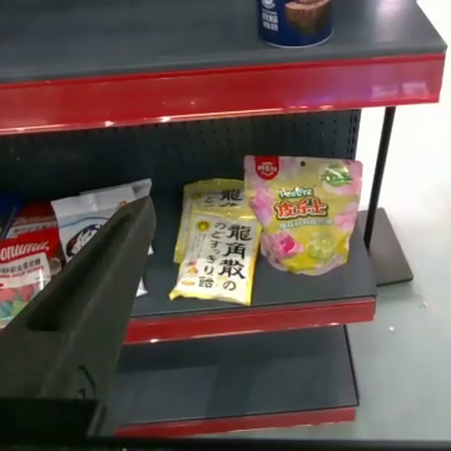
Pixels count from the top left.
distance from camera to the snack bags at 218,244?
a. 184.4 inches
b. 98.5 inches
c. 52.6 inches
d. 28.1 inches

d

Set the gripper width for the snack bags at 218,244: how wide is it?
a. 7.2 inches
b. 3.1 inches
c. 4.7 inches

c

